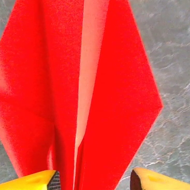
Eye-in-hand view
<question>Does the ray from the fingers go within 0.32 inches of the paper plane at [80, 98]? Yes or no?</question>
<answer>no</answer>
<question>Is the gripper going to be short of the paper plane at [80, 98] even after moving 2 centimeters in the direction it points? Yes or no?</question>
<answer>yes</answer>
